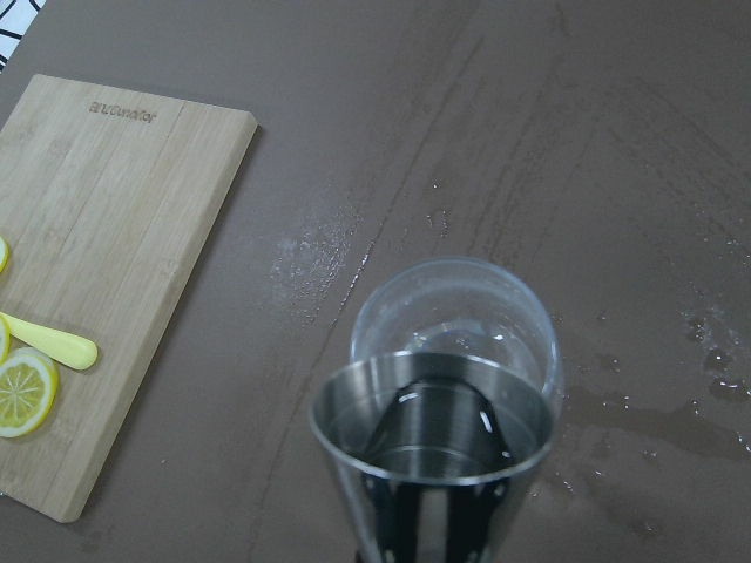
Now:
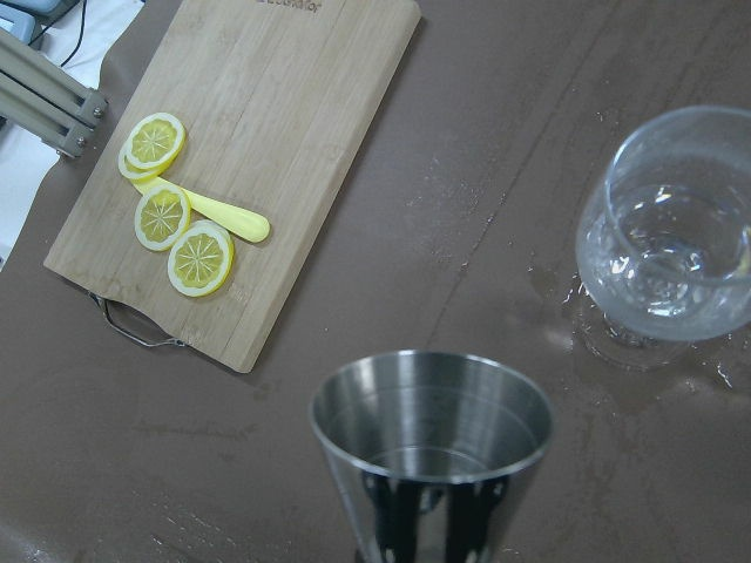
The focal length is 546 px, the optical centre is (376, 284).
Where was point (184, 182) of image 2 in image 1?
[6, 306]
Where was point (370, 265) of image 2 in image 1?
[210, 385]
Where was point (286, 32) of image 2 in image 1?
[120, 142]
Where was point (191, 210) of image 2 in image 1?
[11, 337]
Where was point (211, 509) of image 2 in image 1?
out of view
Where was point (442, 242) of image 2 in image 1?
[285, 355]
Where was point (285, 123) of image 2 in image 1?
[117, 237]
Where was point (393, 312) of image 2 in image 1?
[235, 436]
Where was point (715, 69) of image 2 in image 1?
[529, 172]
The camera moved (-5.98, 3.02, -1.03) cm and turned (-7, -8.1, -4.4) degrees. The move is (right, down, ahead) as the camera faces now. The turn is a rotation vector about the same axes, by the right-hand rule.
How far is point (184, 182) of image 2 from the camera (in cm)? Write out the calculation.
In image 1: (6, 306)
Lens distortion: small
With the camera's turn undone = (6, 306) rotated by (7, 8.1, 4.4) degrees = (110, 216)
Shift in x = 110 - 184 = -74 px
Pixels from centre = 110 - 376 = -266 px
Depth = (focal length * move right - pixels from centre * move ahead) / shift = (546 * (-5.98) - (-266) * (-1.03)) / (-74) = (-3265.08 - 273.98) / (-74) = -3539.06 / (-74) = 47.8 cm
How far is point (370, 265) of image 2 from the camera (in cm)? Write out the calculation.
In image 1: (210, 385)
Lens distortion: small
With the camera's turn undone = (210, 385) rotated by (7, 8.1, 4.4) degrees = (289, 306)
Shift in x = 289 - 370 = -81 px
Pixels from centre = 289 - 376 = -87 px
Depth = (focal length * move right - pixels from centre * move ahead) / shift = (546 * (-5.98) - (-87) * (-1.03)) / (-81) = (-3265.08 - 89.61) / (-81) = -3354.69 / (-81) = 41.4 cm
